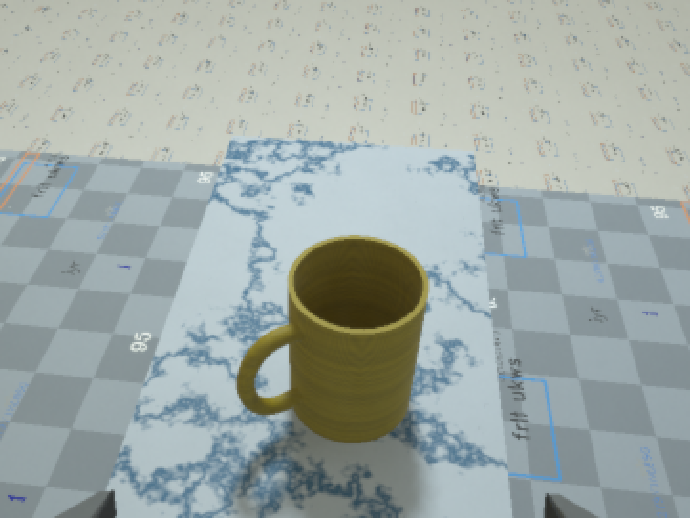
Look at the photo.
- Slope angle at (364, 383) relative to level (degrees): 90
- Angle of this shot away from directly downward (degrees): 48
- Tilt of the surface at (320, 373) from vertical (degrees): 0
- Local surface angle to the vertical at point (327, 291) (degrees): 0
